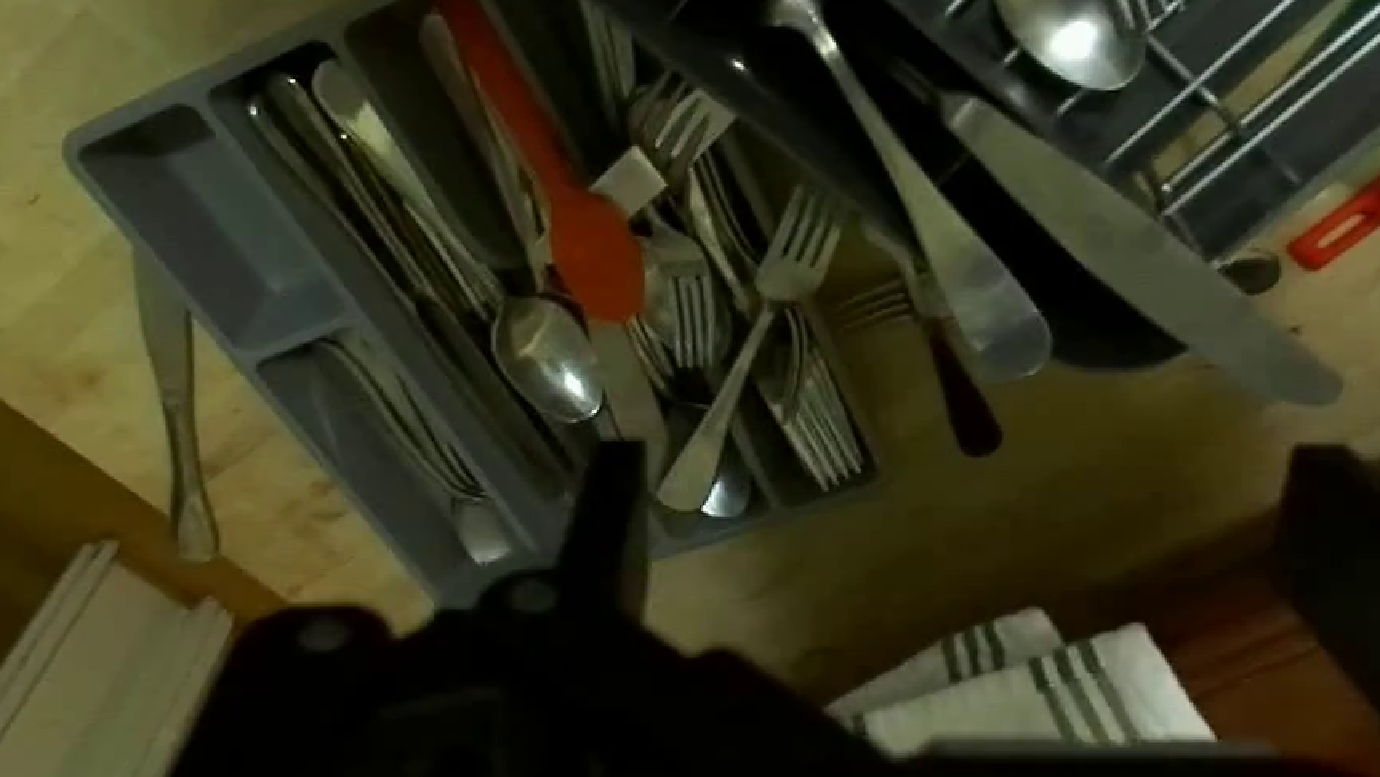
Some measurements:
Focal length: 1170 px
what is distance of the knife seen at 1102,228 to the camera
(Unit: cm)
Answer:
~33.5 cm.
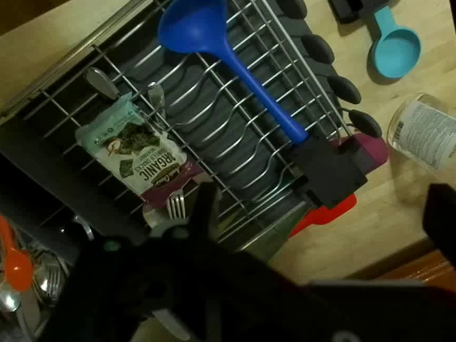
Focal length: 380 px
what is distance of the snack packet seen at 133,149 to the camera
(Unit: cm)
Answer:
~47.6 cm.
